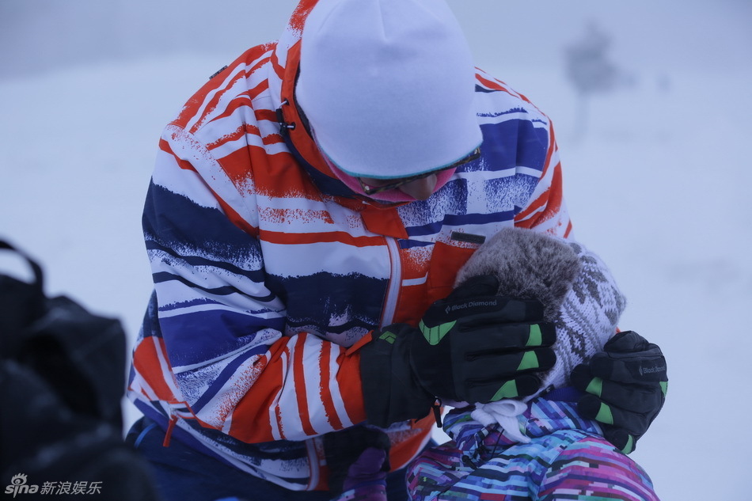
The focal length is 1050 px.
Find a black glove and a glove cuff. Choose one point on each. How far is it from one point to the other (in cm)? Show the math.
Black glove: pixel (457, 354), depth: about 118.0 cm
Glove cuff: pixel (391, 378), depth: about 121.5 cm
Difference across the image: about 7.9 cm
Depth difference = 121.5 - 118.0 = 3.5 cm
Straight-line distance = sqrt(difference across the image^2 + depth difference^2) = sqrt(7.9^2 + 3.5^2) = 8.6 cm
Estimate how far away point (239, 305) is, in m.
1.22
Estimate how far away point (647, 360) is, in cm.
118.9
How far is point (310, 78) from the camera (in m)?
1.11
